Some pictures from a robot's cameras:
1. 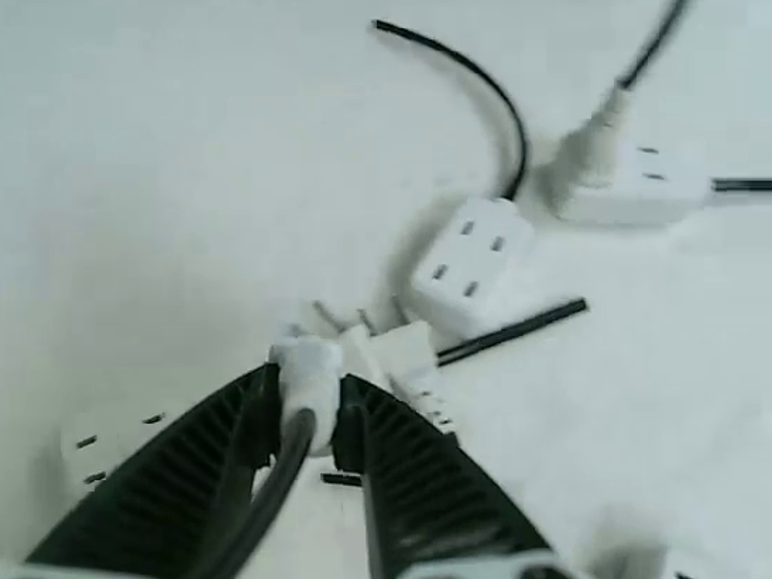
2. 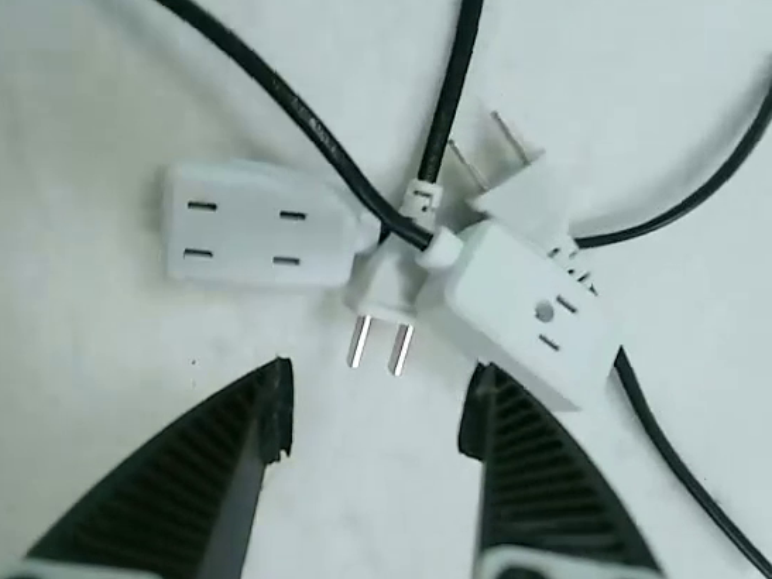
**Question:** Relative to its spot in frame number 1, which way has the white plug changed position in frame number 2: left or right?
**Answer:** Left

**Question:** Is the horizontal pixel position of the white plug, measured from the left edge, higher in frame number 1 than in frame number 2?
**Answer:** Yes

